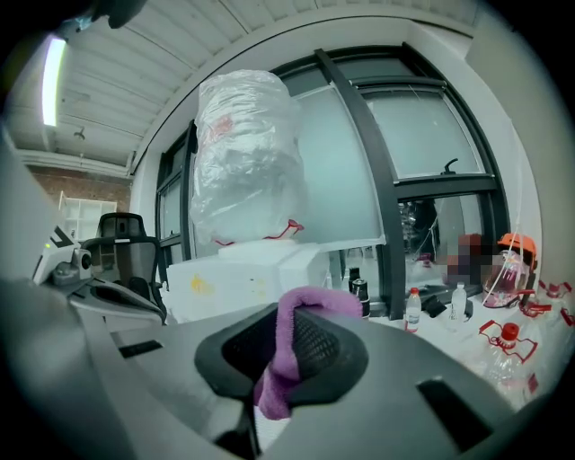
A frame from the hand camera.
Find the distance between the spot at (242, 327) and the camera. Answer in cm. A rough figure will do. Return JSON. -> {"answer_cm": 7}
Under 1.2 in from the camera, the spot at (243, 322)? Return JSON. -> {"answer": false}
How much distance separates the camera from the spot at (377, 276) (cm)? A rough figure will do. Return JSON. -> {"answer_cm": 69}
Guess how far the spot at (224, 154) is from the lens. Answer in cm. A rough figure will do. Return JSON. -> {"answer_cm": 20}
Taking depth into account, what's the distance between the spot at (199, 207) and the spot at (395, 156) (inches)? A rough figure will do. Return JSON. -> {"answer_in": 37}
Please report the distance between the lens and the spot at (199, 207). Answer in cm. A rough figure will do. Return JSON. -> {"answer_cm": 23}
